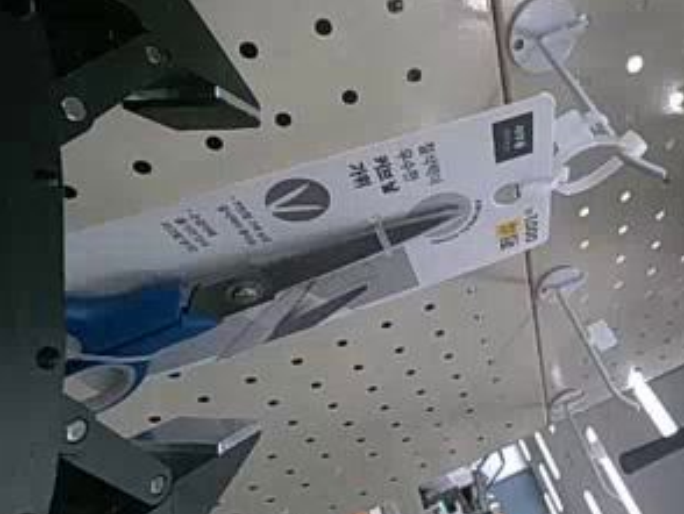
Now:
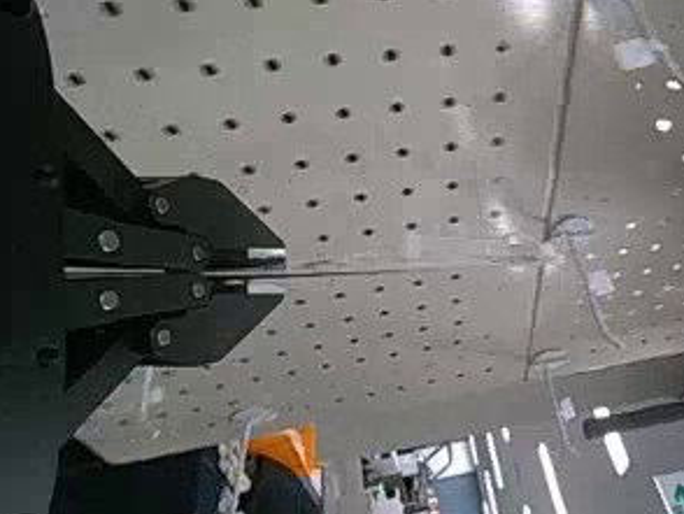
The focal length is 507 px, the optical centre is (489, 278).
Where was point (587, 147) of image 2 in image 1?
[552, 201]
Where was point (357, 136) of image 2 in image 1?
hidden
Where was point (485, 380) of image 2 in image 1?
[507, 435]
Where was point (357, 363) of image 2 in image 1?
[370, 458]
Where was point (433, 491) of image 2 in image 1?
[493, 496]
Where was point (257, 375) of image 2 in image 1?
[270, 497]
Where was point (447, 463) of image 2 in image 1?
[501, 466]
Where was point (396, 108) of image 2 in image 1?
hidden
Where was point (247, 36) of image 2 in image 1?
[146, 201]
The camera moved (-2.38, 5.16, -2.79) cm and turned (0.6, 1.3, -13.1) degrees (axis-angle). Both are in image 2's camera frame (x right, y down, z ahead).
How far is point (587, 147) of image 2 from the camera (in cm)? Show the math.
Same point in image 1: (552, 201)
Lens distortion: small
Without the rotation = (552, 201) rotated by (-0.6, -1.3, 13.1) degrees = (555, 221)
Disparity in y = 221 - 147 = 74 px
Pixels from centre = 221 - 278 = -57 px
Depth = (focal length * move down - pixels from centre * move ahead) / disparity = (507 * 5.16 - (-57) * (-2.79)) / 74 = (2616.12 - 159.03) / 74 = 2457.09 / 74 = 33.2 cm
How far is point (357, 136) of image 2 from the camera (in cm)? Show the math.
Same point in image 1: hidden, so can't triangulate
Depth by eye ~ 28.3 cm
